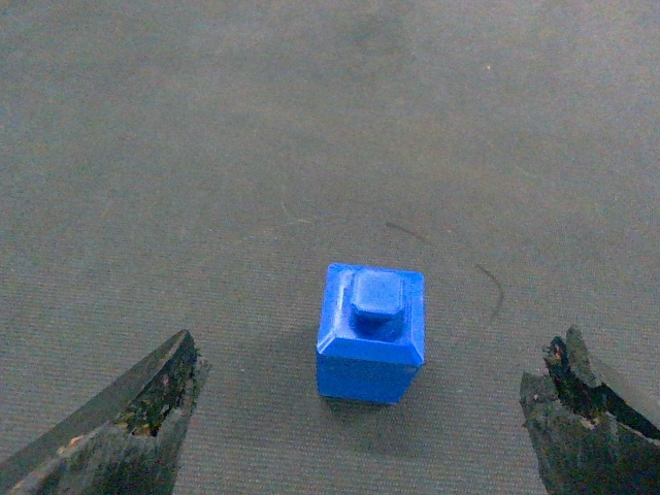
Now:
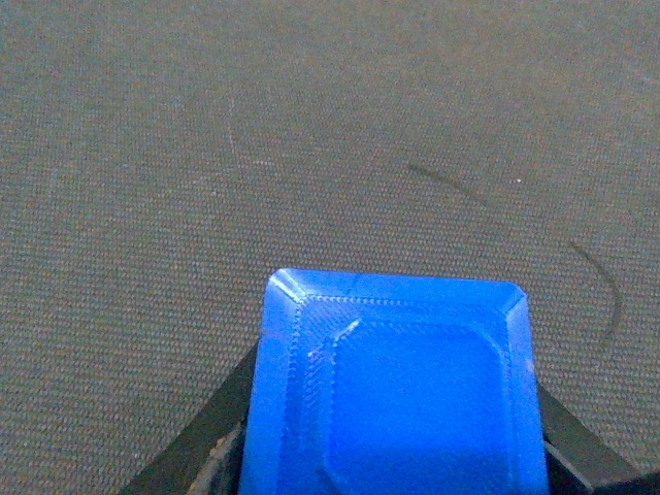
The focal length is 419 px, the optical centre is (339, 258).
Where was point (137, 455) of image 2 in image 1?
[243, 370]
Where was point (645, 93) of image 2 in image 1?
[526, 182]
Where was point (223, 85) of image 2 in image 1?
[276, 177]
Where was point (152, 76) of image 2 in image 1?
[234, 172]
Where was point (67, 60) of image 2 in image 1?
[183, 162]
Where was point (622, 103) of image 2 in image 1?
[512, 188]
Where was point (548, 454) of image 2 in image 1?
on the gripper
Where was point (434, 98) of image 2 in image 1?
[401, 185]
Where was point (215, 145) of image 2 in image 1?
[274, 212]
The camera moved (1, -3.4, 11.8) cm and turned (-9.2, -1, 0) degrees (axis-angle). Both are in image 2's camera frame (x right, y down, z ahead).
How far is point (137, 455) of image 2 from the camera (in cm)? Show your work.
In image 1: (243, 370)
Lens distortion: small
With the camera's turn undone = (243, 370) rotated by (9.2, 1, 0) degrees = (253, 300)
Disparity in y = 300 − 455 = -155 px
Pixels from centre = 300 − 258 = 42 px
Depth = (focal length × move down − pixels from centre × move ahead) ÷ disparity = (419 × (-3.4) − 42 × 11.8) ÷ (-155) = (-1424.6 − 495.6) ÷ (-155) = -1920.2 ÷ (-155) = 12.4 cm
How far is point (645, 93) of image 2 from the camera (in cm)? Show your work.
In image 1: (526, 182)
Lens distortion: small
With the camera's turn undone = (526, 182) rotated by (9.2, 1, 0) degrees = (543, 109)
Disparity in x = 543 − 645 = -102 px
Pixels from centre = 543 − 339 = 204 px
Depth = (focal length × move right − pixels from centre × move ahead) ÷ disparity = (419 × 1 − 204 × 11.8) ÷ (-102) = (419 − 2407.2) ÷ (-102) = -1988.2 ÷ (-102) = 19.5 cm
